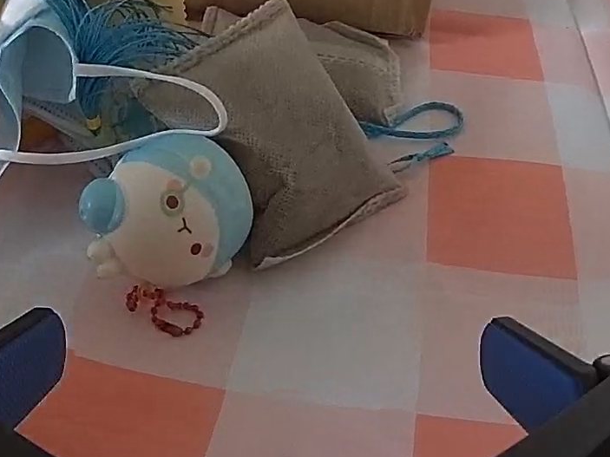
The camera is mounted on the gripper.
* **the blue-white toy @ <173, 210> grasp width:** 0.046m
